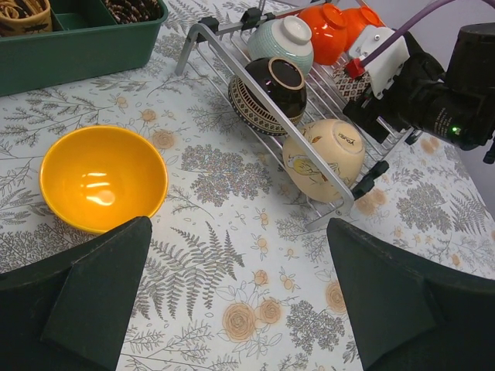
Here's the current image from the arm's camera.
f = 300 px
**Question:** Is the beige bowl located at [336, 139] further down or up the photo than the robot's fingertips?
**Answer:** Up.

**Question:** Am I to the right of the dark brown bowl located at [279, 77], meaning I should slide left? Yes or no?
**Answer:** No.

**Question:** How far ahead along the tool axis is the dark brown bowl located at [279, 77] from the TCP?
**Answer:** 0.260 m.

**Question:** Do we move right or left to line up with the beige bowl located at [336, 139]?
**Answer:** Right.

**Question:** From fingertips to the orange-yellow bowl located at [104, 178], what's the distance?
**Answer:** 0.222 m.

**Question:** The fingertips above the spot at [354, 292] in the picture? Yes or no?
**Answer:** Yes.

